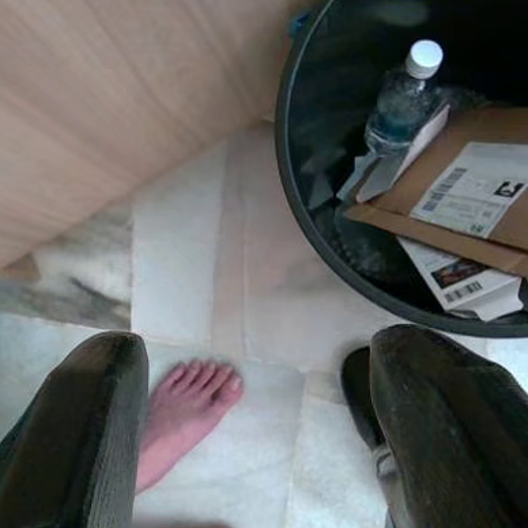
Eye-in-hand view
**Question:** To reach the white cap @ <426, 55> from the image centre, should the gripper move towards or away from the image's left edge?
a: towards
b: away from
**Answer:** b

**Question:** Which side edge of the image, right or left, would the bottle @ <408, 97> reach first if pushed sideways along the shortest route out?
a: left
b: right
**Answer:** b

